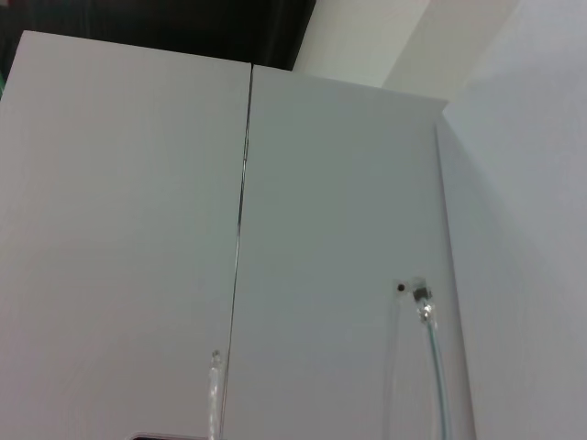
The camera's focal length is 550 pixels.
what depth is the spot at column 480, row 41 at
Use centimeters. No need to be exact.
101cm.
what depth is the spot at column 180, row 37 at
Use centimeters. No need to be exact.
347cm.
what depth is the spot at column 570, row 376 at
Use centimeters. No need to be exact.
59cm.
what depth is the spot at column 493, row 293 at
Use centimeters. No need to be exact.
74cm.
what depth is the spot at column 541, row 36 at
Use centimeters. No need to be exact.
71cm.
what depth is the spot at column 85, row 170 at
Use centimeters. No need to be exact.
83cm.
